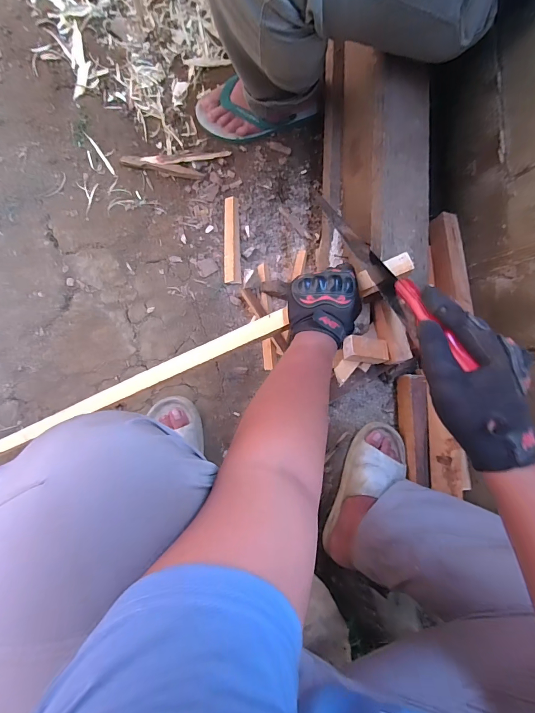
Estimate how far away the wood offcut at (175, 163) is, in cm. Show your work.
Opposite edges: (119, 160), (231, 155)
True span ≈ 23.0 cm
Span in the image = √((231 - 119)² + (160 - 155)²) = 112 px
Focal length ≈ 350 px
Distance = focal length × true span / span in the image = 350 × 23.0 / 112 = 71.9 cm
